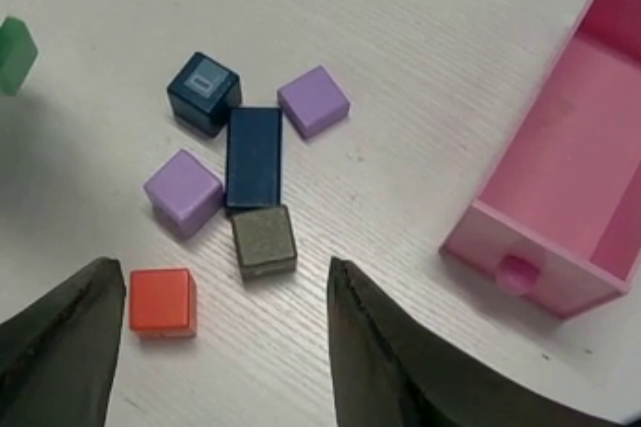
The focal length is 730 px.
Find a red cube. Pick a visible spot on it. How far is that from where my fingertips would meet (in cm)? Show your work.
Where the fingertips would meet: at (224, 277), depth ~ 14.9 cm
Red cube: at (162, 301), depth ~ 35.3 cm
Forward = object depth - fingertip depth = 35.3 - 14.9 = 20.4 cm
Right of the fingertips ~ -3.9 cm
Down from the fingertips ~ 3.4 cm
Distance = sqrt(forward**2 + right**2 + down**2) = sqrt(20.4**2 + (-3.9)**2 + 3.4**2) = 21.0 cm
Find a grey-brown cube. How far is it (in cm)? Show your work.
Pixel: (264, 242)
Edges: (258, 210), (270, 275)
Span in pixels = sqrt((270 - 258)**2 + (275 - 210)**2) = 66 px
True span ~ 3.4 cm
Distance from the camera = focal length * true span / span in pixels = 730 * 3.4 / 66 = 37.6 cm
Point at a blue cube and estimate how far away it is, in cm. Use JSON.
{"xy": [203, 91], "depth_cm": 39.0}
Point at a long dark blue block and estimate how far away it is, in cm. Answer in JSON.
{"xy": [255, 155], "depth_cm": 39.3}
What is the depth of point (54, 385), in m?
0.099
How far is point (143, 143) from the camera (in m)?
0.414
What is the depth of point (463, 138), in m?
0.409
